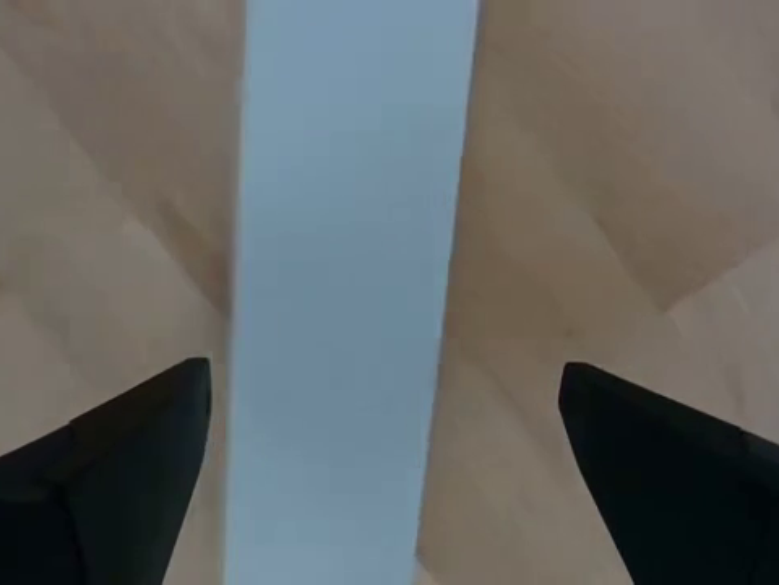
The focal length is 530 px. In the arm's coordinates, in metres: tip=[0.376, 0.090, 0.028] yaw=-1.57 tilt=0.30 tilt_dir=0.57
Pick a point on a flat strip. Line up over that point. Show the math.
Flat strip: pixel (346, 259)
Spot straight below the gripper: (389, 362)
Error right in the image ≈ -0.010 m
Error up in the image ≈ 0.025 m
Image right, in the arm's axes = (cos(yaw), sin(yaw)) = (cos(-1.57), sin(-1.57)) = (0.001, -1.000)
Image up, in the arm's axes = (-sin(yaw), cos(yaw)) = (1.000, 0.001)
Move = error right × image right + error up × image up = -0.010 × (0.001, -1.000) + 0.025 × (1.000, 0.001) = (0.025, 0.010) m
Goal = tip + move = (0.376, 0.090) + (0.025, 0.010) = (0.401, 0.100) m
Length of the move = √(0.025² + 0.010²) = 0.027 m
Lined up to begin with (within 0.02 m)? 0.027 ≥ 0.02, so no
